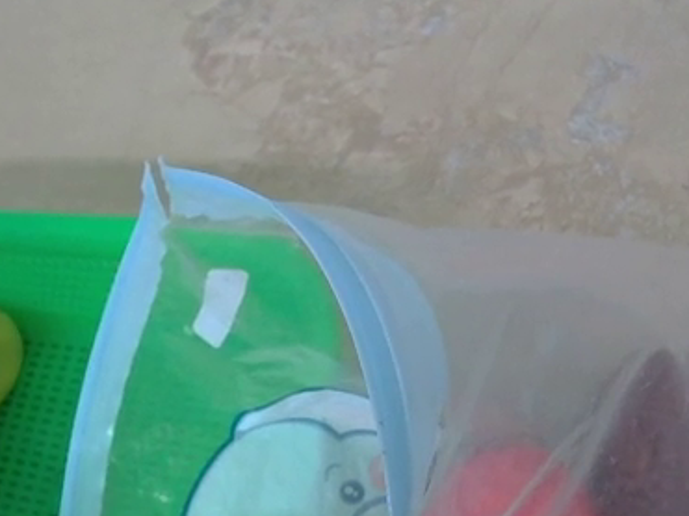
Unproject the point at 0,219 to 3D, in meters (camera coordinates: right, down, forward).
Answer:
(-0.178, -0.019, 0.392)

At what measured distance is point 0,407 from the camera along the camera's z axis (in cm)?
46.2

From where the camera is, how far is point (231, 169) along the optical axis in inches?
18.59

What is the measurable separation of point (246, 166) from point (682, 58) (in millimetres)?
260

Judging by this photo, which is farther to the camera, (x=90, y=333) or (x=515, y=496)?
(x=90, y=333)

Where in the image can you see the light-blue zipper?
(389, 361)

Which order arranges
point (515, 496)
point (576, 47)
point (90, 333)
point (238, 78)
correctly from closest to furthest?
point (515, 496) < point (576, 47) < point (90, 333) < point (238, 78)

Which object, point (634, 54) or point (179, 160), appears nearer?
point (634, 54)

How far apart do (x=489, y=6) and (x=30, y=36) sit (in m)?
0.355

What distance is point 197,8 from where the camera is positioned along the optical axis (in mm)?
537

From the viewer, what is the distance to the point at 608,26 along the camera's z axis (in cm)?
41.7

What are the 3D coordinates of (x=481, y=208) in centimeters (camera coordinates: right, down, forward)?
(7.5, -2.7, 40.2)

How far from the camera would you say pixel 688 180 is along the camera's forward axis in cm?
36.7

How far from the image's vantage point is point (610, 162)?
38.5cm

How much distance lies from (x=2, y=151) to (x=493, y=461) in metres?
0.421

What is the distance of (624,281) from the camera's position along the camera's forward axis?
0.356 meters

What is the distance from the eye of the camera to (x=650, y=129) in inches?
15.15

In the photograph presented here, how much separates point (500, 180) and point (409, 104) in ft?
0.256
